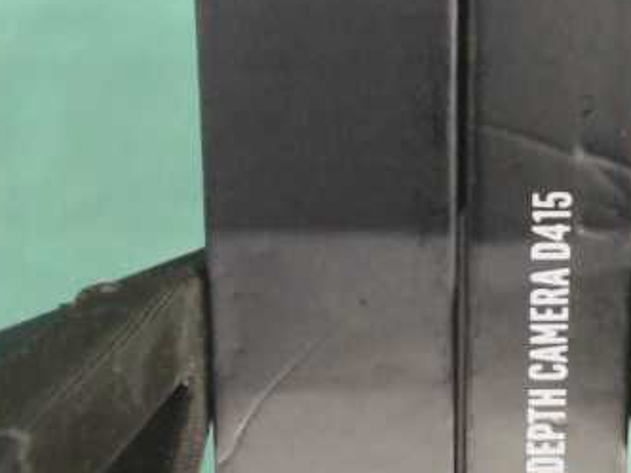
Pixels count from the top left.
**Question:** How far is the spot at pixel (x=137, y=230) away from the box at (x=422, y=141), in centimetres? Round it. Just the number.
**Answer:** 34

